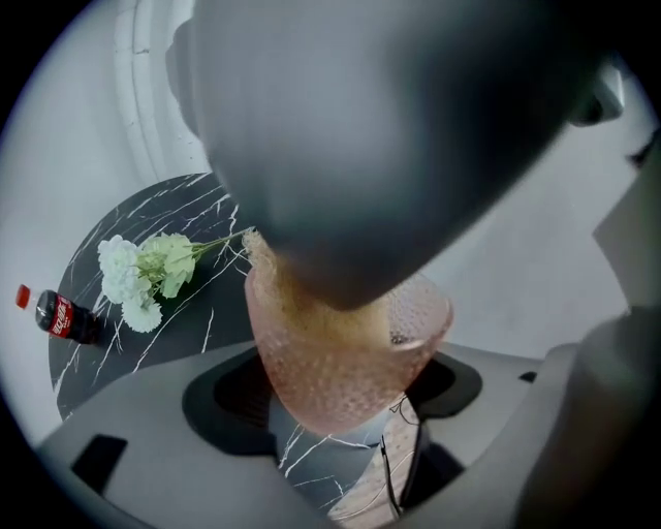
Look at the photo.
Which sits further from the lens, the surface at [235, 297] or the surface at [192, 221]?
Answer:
the surface at [192, 221]
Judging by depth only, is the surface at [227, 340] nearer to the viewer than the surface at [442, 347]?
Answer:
nope
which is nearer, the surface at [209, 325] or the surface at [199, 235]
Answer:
the surface at [209, 325]
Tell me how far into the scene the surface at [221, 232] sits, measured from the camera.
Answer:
10.4 in
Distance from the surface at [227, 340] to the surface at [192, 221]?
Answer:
9.9 in
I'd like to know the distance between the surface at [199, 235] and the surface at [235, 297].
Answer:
6.1 in
